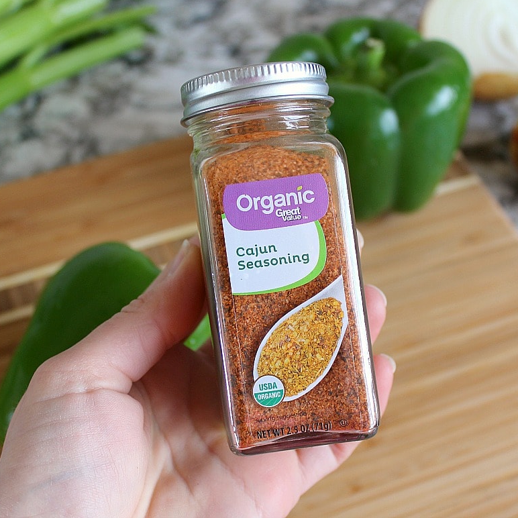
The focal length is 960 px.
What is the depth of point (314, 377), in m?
0.277
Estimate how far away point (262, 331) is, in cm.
27.5
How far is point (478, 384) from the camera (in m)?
0.375
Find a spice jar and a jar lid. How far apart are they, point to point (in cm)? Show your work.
Spice jar: at (281, 258), depth ≈ 27.0 cm
Jar lid: at (252, 86), depth ≈ 27.1 cm
Gap across the image ≈ 5.0 cm
Depth gap = 27.1 - 27.0 = 0.1 cm
Distance = √(gap across the image² + depth gap²) = √(5.0² + 0.1²) = 5.0 cm
